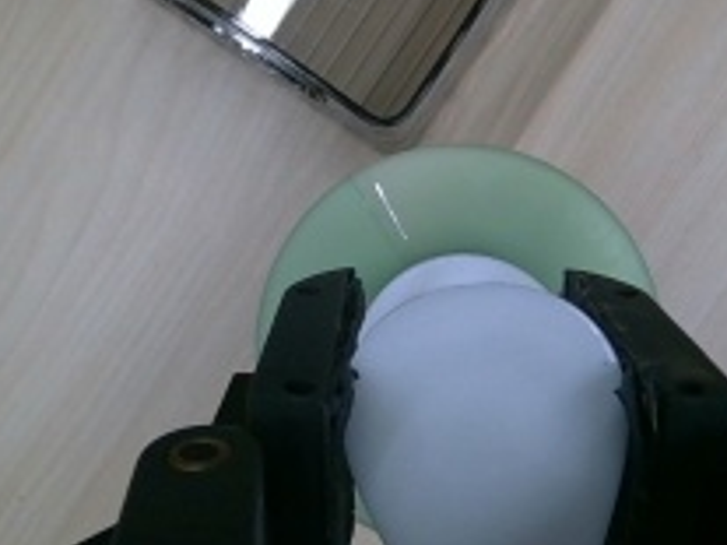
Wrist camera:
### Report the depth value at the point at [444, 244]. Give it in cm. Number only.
15.7

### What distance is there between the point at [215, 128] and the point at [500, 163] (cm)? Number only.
21.1

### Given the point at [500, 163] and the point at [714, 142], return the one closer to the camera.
point at [500, 163]

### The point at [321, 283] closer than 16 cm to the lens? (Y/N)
Y

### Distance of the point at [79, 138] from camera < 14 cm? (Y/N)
N

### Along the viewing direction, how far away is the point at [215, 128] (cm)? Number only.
33.8

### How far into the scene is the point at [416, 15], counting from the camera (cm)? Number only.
32.8

